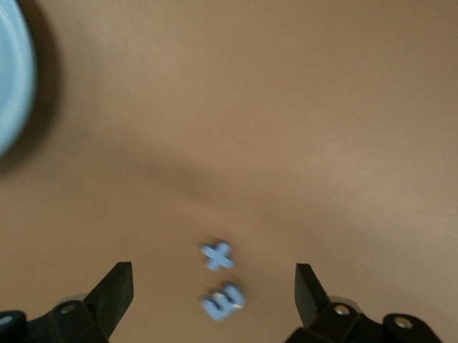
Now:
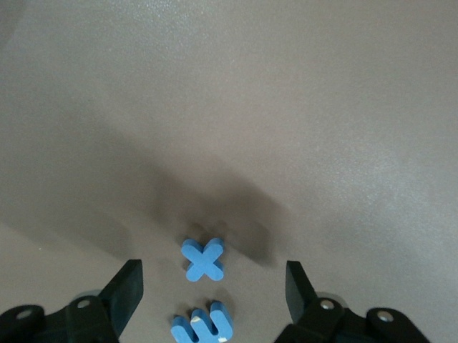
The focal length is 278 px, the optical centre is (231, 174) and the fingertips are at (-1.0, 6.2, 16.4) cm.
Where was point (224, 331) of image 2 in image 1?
[239, 301]
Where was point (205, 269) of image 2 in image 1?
[219, 261]
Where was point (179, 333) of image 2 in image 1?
[207, 305]
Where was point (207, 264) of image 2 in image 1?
[220, 257]
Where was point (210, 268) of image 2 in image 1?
[222, 260]
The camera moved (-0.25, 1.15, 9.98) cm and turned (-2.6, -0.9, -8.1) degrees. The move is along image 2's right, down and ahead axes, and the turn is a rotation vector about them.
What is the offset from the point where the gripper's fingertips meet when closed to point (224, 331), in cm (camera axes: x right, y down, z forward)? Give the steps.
Match in image 1: (239, 301)
Lens distortion: small
With the camera's turn undone = (239, 301) rotated by (2.6, 0.9, 8.1) degrees = (226, 286)
Disparity in y = 286 - 331 = -45 px
Pixels from centre = 286 - 174 = 112 px
Depth = (focal length * move down - pixels from centre * move ahead) / disparity = (278 * 1.15 - 112 * 9.98) / (-45) = (319.7 - 1117.76) / (-45) = -798.06 / (-45) = 17.7 cm
Right of the camera = (x - centre x) * depth / focal length = (224 - 231) * 17.7 / 278 = -0.4 cm
Down from the camera = (y - centre y) * depth / focal length = (331 - 174) * 17.7 / 278 = 10.0 cm
From the fingertips = (right, down, depth) - fingertips = (-0.4, 10.0, 17.7) - (-1.0, 6.2, 16.4) = (0.6, 3.8, 1.3) cm
Between the fingers? no
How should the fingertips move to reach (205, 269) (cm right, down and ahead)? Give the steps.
Match in image 1: (219, 261)
Lens distortion: small
With the camera's turn undone = (219, 261) rotated by (2.6, 0.9, 8.1) degrees = (212, 245)
Disparity in y = 245 - 269 = -24 px
Pixels from centre = 245 - 174 = 71 px
Depth = (focal length * move down - pixels from centre * move ahead) / disparity = (278 * 1.15 - 71 * 9.98) / (-24) = (319.7 - 708.58) / (-24) = -388.88 / (-24) = 16.2 cm
Right of the camera = (x - centre x) * depth / focal length = (205 - 231) * 16.2 / 278 = -1.5 cm
Down from the camera = (y - centre y) * depth / focal length = (269 - 174) * 16.2 / 278 = 5.5 cm
From the fingertips = (right, down, depth) - fingertips = (-1.5, 5.5, 16.2) - (-1.0, 6.2, 16.4) = (-0.5, -0.7, -0.2) cm
Between the fingers? yes
